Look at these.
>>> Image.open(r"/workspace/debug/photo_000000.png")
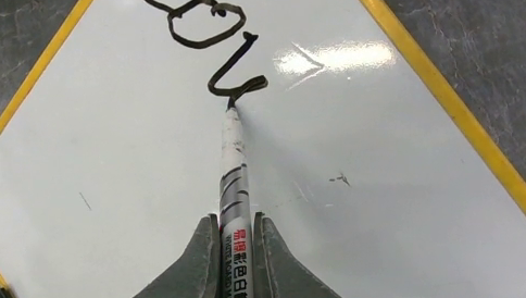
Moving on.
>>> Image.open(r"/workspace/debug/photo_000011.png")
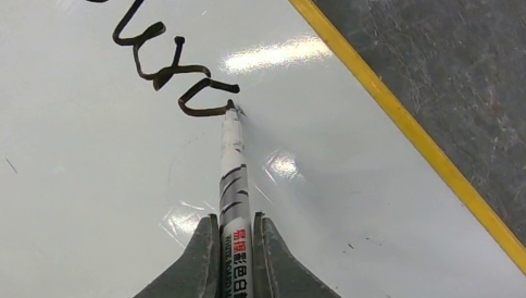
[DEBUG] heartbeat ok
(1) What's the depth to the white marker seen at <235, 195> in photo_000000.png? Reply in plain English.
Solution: Seen from the camera, the white marker seen at <235, 195> in photo_000000.png lies at a depth of 0.135 m.
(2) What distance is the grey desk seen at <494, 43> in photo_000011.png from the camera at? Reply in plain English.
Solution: The grey desk seen at <494, 43> in photo_000011.png lies at roughly 0.408 m from the camera.
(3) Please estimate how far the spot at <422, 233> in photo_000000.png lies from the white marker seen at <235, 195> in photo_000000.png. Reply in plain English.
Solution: From the spot at <422, 233> in photo_000000.png to the white marker seen at <235, 195> in photo_000000.png it is 0.075 m.
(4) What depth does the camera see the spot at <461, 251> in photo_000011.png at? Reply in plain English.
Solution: The depth of the spot at <461, 251> in photo_000011.png is 0.176 m.
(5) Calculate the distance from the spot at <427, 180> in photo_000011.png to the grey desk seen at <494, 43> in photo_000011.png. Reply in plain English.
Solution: Between the spot at <427, 180> in photo_000011.png and the grey desk seen at <494, 43> in photo_000011.png, the distance is 0.291 m.
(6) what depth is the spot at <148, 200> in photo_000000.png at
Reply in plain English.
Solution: The spot at <148, 200> in photo_000000.png sits 0.221 m from the camera.
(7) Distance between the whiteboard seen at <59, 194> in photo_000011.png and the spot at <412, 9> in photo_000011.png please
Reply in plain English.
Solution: Measured in 3D, the distance from the whiteboard seen at <59, 194> in photo_000011.png to the spot at <412, 9> in photo_000011.png is 0.318 m.
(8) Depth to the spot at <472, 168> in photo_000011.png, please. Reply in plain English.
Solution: The spot at <472, 168> in photo_000011.png is at a depth of 0.382 m.
